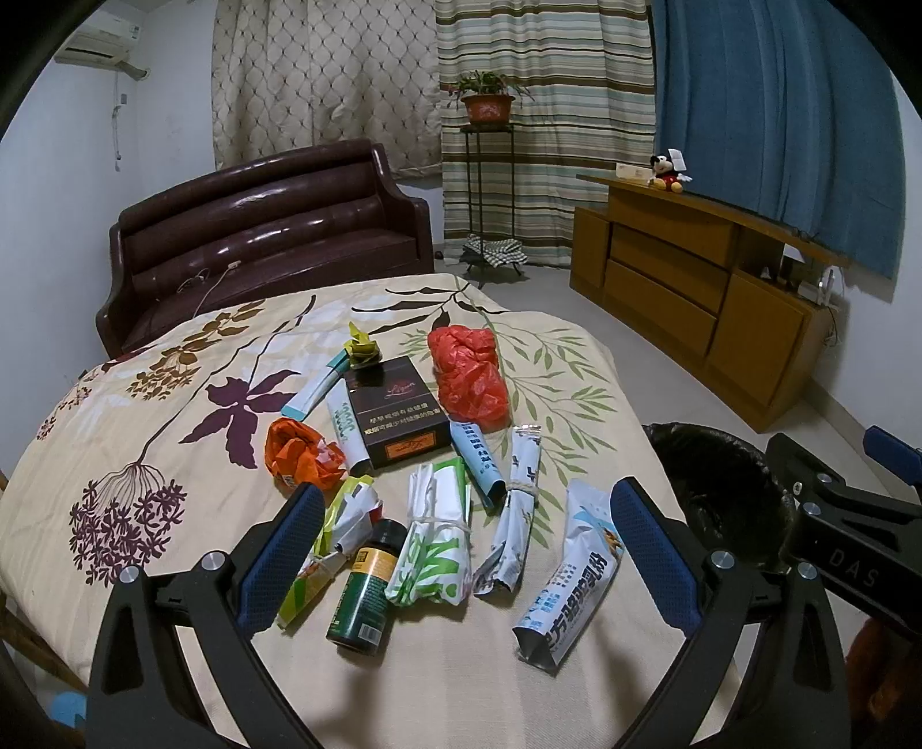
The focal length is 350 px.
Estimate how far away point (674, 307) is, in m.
1.243
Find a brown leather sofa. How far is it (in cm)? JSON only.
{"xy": [259, 242], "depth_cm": 164.7}
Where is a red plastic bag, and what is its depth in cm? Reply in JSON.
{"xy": [469, 381], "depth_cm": 24.4}
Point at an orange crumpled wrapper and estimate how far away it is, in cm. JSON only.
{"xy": [299, 456], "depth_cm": 19.1}
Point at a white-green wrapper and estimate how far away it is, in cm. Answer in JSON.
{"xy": [434, 542], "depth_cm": 15.2}
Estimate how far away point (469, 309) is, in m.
0.429
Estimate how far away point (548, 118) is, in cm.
165.3
